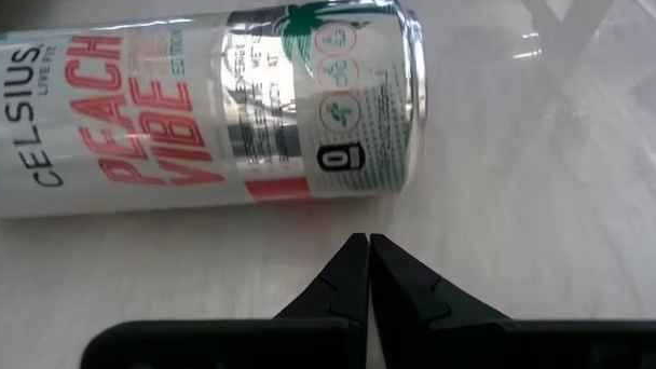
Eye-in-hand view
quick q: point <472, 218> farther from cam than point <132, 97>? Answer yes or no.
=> yes
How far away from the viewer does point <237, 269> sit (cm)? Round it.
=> 12
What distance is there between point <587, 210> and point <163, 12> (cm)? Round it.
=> 23
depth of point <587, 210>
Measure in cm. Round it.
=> 12
